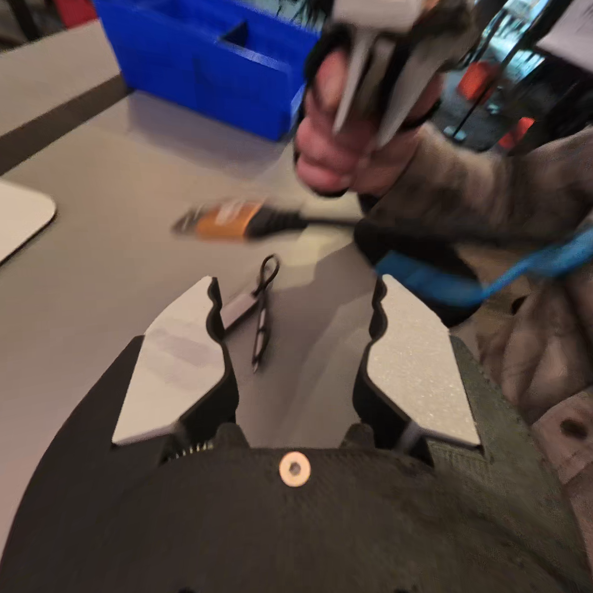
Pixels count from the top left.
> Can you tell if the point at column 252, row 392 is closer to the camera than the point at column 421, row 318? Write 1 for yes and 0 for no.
0
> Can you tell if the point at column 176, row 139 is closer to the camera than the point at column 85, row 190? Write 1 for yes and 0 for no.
0
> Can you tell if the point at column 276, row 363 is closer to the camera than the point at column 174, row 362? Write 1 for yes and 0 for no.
0
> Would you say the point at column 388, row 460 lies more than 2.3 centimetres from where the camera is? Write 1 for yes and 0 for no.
1
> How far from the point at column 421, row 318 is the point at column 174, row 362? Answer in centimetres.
8.7 centimetres
